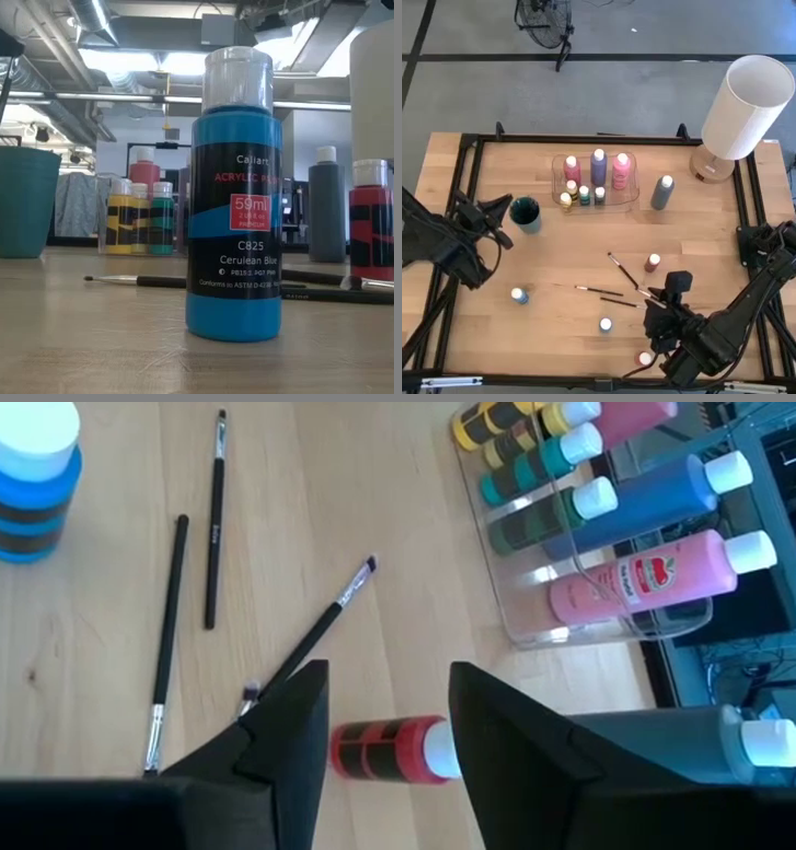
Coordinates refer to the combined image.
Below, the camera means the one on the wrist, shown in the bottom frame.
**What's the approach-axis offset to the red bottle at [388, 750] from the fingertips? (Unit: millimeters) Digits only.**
109

